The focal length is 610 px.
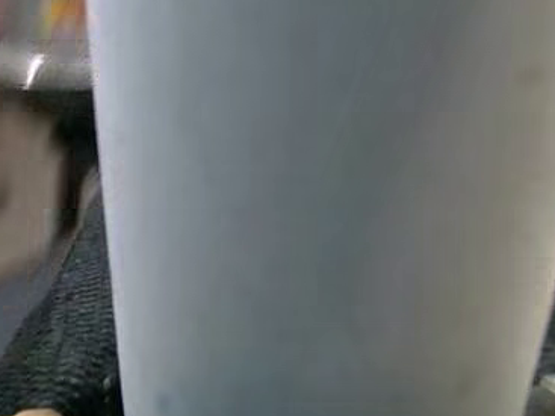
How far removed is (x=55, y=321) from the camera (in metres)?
0.06

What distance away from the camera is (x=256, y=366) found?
0.198 feet

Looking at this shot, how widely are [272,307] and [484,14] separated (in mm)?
31

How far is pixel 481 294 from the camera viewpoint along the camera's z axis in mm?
58

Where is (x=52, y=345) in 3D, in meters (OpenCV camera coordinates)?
(-0.023, 0.014, 0.062)

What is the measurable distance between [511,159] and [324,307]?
21 millimetres

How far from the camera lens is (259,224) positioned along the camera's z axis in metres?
0.05

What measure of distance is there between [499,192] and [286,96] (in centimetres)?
2.0

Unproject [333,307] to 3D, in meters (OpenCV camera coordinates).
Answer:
(0.005, 0.009, 0.057)

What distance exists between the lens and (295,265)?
5.5 cm

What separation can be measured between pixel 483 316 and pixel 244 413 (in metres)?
0.03

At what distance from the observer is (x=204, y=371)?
62mm

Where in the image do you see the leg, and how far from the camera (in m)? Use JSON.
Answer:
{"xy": [342, 153], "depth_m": 0.051}

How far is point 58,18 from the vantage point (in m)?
0.81

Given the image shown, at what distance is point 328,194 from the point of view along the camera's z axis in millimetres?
52
